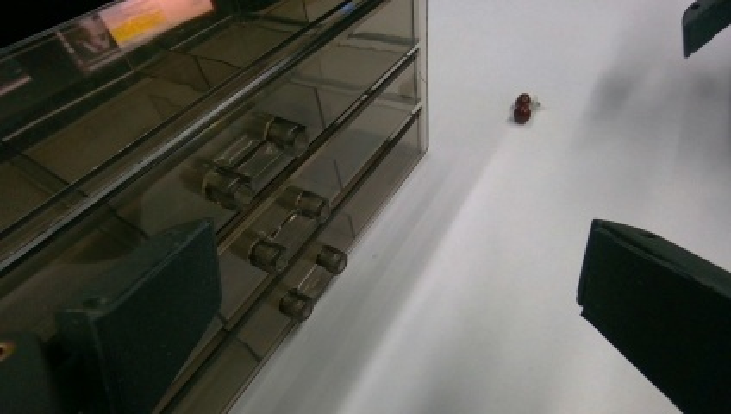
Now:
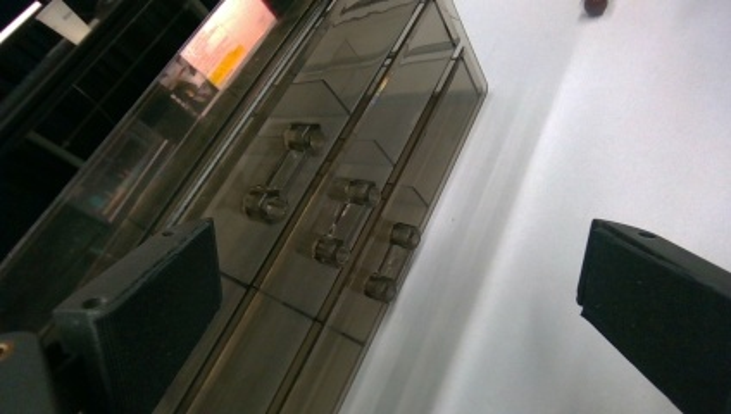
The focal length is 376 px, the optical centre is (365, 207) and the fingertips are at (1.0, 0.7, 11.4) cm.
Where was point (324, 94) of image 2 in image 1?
[312, 102]
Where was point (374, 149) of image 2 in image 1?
[332, 168]
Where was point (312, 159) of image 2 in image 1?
[288, 158]
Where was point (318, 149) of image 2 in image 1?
[297, 150]
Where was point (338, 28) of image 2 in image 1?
[340, 49]
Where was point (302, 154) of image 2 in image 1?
[282, 149]
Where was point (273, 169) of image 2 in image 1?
[242, 155]
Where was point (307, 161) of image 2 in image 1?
[284, 158]
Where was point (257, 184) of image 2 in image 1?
[223, 165]
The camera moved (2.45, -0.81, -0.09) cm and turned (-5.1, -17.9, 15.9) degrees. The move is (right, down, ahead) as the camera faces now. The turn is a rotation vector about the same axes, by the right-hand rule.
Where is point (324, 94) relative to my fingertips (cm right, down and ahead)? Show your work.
Match in image 1: (312, 102)
Lens distortion: small
With the camera's turn undone = (312, 102) rotated by (5.1, 17.9, -15.9) degrees = (397, 69)
Parallax in x = 397 - 324 = 73 px
Pixels from centre = 397 - 365 = 32 px
Depth = (focal length * move right - pixels from centre * move ahead) / parallax = (376 * 2.45 - 32 * (-0.09)) / 73 = (921.2 - (-2.88)) / 73 = 924.08 / 73 = 12.7 cm
Right of the camera = (x - centre x) * depth / focal length = (324 - 365) * 12.7 / 376 = -1.4 cm
Down from the camera = (y - centre y) * depth / focal length = (94 - 207) * 12.7 / 376 = -3.8 cm
Offset = (right, down, depth) - fingertips = (-1.4, -3.8, 12.7) - (1.0, 0.7, 11.4) = (-2.4, -4.5, 1.3) cm
Is that point where the fingertips would close? no
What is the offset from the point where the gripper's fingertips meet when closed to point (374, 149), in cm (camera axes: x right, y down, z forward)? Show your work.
Match in image 1: (332, 168)
Lens distortion: small
With the camera's turn undone = (332, 168) rotated by (5.1, 17.9, -15.9) degrees = (435, 127)
Parallax in x = 435 - 374 = 61 px
Pixels from centre = 435 - 365 = 70 px
Depth = (focal length * move right - pixels from centre * move ahead) / parallax = (376 * 2.45 - 70 * (-0.09)) / 61 = (921.2 - (-6.3)) / 61 = 927.5 / 61 = 15.2 cm
Right of the camera = (x - centre x) * depth / focal length = (374 - 365) * 15.2 / 376 = 0.4 cm
Down from the camera = (y - centre y) * depth / focal length = (149 - 207) * 15.2 / 376 = -2.3 cm
Offset = (right, down, depth) - fingertips = (0.4, -2.3, 15.2) - (1.0, 0.7, 11.4) = (-0.6, -3.0, 3.8) cm
Is that point where the fingertips would close? no
